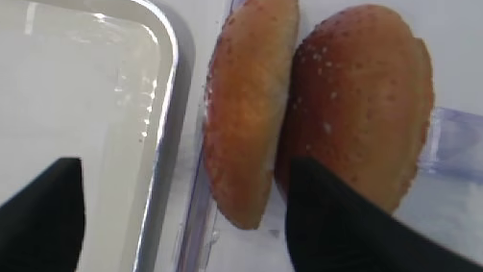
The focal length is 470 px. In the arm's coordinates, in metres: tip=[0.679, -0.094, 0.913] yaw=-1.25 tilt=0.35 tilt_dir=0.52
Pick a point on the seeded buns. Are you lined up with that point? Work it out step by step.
Seeded buns: at (361, 102)
Spot straight below the gripper: (199, 132)
Error right in the picture ≈ 0.054 m
Error up in the picture ≈ 0.022 m
Picture right, in the arm's axes = (cos(yaw), sin(yaw)) = (cos(-1.25), sin(-1.25)) = (0.315, -0.949)
Picture up, in the arm's axes = (-sin(yaw), cos(yaw)) = (0.949, 0.315)
Move = error right × picture right + error up × picture up = 0.054 × (0.315, -0.949) + 0.022 × (0.949, 0.315) = (0.038, -0.044) m
Target = tip + move = (0.679, -0.094) + (0.038, -0.044) = (0.717, -0.138) m
Distance to move = √(0.038² + (-0.044)²) = 0.058 m
Lined up (within 0.02 m)? 0.058 ≥ 0.02, so no
